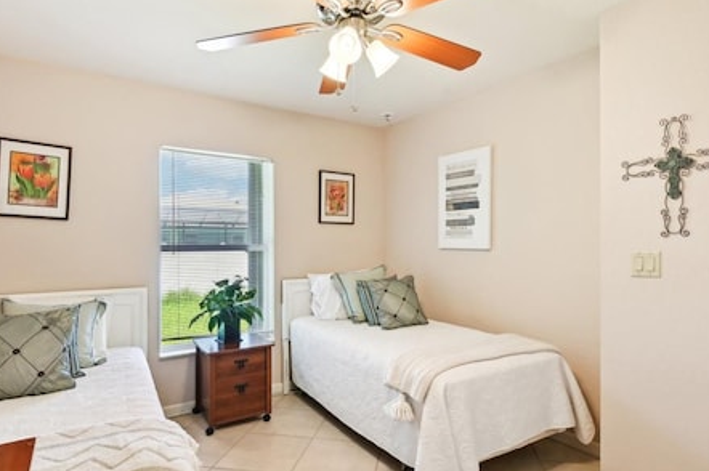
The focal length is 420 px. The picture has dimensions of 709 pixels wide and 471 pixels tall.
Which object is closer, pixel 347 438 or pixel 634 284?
pixel 634 284

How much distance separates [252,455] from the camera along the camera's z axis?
249cm

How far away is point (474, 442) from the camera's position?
2.02 metres

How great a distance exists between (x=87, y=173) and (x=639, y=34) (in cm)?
328

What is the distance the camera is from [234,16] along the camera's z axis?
214 cm

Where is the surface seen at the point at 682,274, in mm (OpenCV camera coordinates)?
(1455, 180, 1873)

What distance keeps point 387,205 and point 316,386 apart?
1908mm

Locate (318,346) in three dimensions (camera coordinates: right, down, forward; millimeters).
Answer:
(-271, 837, 3076)

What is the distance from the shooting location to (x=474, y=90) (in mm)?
3227

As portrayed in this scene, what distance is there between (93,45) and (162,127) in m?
0.71

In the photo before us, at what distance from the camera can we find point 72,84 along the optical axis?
277 cm

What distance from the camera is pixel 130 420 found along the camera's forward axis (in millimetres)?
1508

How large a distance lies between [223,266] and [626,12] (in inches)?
121

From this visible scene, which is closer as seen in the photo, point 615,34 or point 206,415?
point 615,34

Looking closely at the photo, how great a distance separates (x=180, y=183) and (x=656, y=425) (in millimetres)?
3297

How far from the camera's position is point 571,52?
2607 millimetres

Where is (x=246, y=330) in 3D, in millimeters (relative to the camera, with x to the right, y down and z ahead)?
(-922, 820, 3508)

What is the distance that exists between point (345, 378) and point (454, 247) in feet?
4.63

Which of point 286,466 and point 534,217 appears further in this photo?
point 534,217

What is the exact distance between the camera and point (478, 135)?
3265 millimetres

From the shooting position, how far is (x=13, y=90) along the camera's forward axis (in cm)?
259
